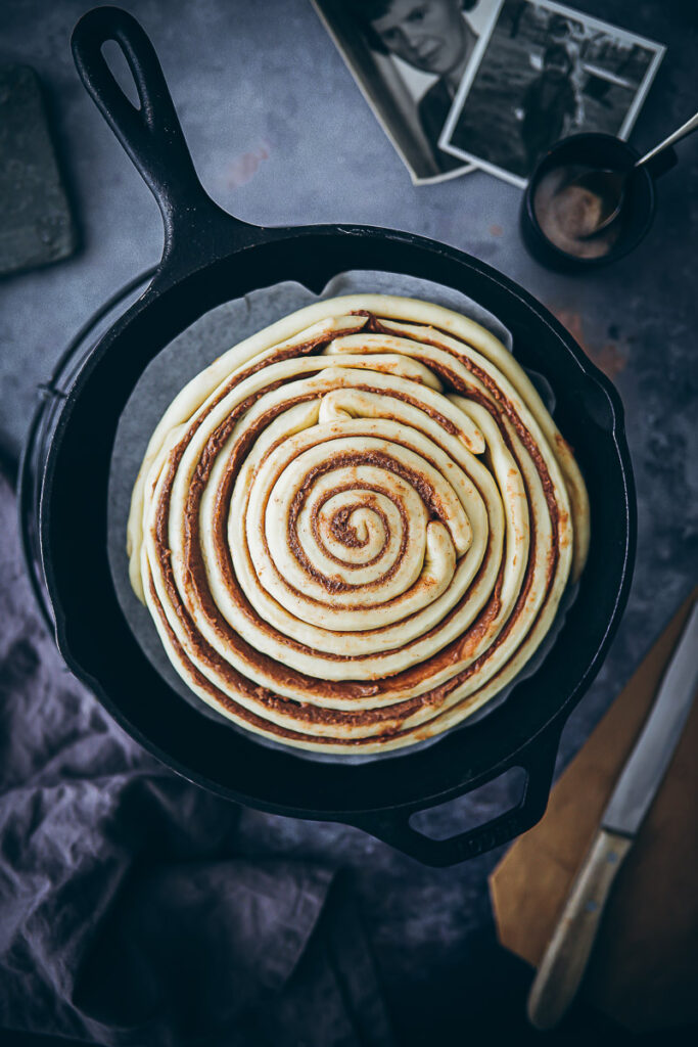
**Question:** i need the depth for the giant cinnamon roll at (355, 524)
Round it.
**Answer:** The giant cinnamon roll at (355, 524) lies at roughly 15 in from the camera.

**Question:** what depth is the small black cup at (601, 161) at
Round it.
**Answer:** From where the picture was taken, the small black cup at (601, 161) is about 19 in away.

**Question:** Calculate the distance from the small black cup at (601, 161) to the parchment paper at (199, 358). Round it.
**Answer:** The small black cup at (601, 161) and the parchment paper at (199, 358) are 9 in apart.

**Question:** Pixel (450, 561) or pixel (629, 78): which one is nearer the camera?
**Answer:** Checking pixel (450, 561) against pixel (629, 78), the one with less depth is pixel (450, 561).

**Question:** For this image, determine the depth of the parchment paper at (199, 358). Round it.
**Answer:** In this image, the depth of the parchment paper at (199, 358) is roughly 17 in.

